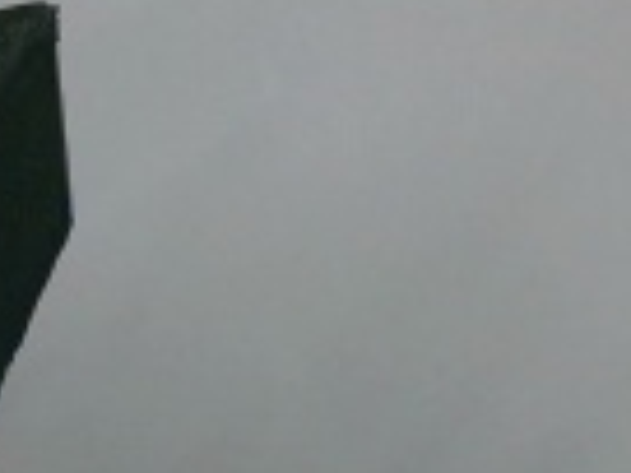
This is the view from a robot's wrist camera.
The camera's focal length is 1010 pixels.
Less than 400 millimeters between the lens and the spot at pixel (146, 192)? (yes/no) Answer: Yes
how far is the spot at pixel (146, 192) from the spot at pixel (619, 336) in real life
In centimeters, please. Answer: 10.0 centimeters
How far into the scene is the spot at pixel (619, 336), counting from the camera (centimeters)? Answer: 20.1 centimeters
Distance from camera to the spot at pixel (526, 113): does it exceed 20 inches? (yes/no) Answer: No
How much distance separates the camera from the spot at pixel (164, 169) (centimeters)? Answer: 21.7 centimeters
